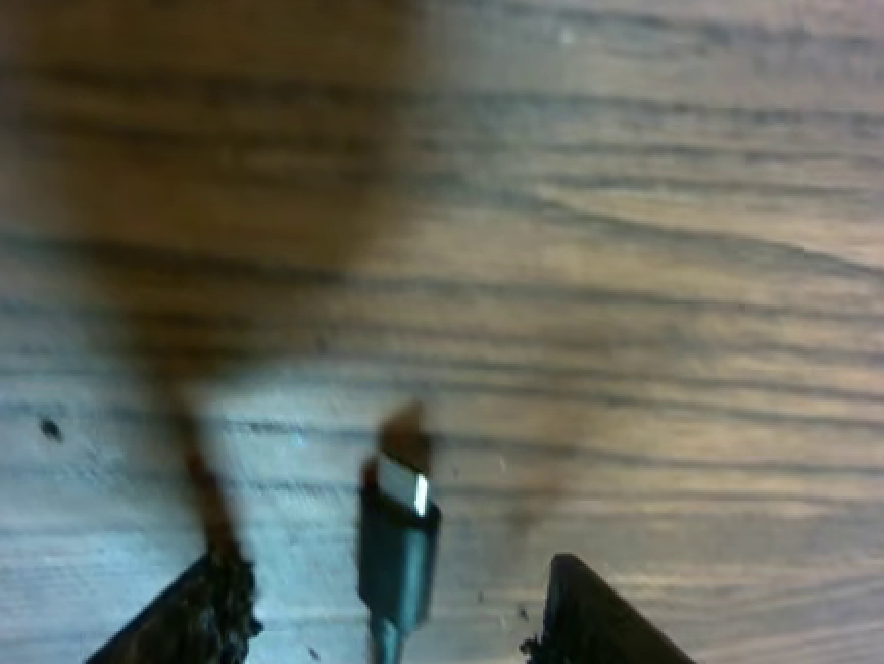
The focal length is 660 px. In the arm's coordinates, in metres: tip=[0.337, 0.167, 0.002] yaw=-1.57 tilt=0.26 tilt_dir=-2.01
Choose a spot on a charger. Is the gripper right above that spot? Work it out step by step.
Charger: at (397, 530)
Going straight down, the gripper lands at: (398, 561)
Gap right in the picture ≈ 0.000 m
Gap up in the picture ≈ 0.005 m
Picture right, in the arm's axes = (cos(yaw), sin(yaw)) = (cos(-1.57), sin(-1.57)) = (0.001, -1.000)
Picture up, in the arm's axes = (-sin(yaw), cos(yaw)) = (1.000, 0.001)
Move = gap right · picture right + gap up · picture up = 0.000 · (0.001, -1.000) + 0.005 · (1.000, 0.001) = (0.005, 0.000) m
Goal = tip + move = (0.337, 0.167) + (0.005, 0.000) = (0.342, 0.167) m
Distance to move = √(0.005² + 0.000²) = 0.005 m
Lined up (within 0.02 m)? 0.005 < 0.02, so yes
